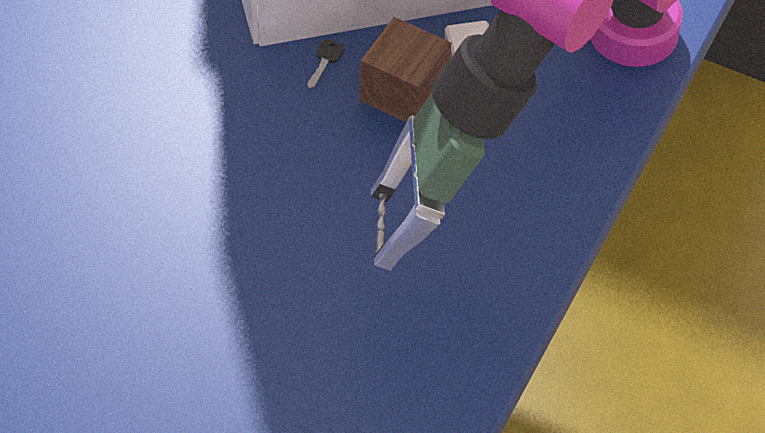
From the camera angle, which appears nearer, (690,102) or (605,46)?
(605,46)

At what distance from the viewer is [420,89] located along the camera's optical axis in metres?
1.694

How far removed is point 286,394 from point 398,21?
342mm

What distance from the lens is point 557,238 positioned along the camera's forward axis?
166.8 cm

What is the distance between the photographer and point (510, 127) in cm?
173.2

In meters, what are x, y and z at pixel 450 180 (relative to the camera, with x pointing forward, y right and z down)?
(1.476, 0.048, -0.025)

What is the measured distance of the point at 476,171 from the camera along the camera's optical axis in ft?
5.593

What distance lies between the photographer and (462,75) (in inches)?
56.91

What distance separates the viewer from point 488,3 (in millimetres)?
1805

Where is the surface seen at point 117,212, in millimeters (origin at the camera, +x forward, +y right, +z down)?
(1676, -214, -3)

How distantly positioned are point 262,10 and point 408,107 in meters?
0.149

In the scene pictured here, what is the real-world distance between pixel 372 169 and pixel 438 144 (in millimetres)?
232

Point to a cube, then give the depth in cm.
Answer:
[401, 69], 169.5 cm

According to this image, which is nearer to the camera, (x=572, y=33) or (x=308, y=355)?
(x=572, y=33)

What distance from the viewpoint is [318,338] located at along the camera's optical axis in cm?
161.0

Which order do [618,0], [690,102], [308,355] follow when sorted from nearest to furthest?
[308,355] < [618,0] < [690,102]

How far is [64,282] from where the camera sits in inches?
64.40

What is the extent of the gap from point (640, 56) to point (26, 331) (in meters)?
0.562
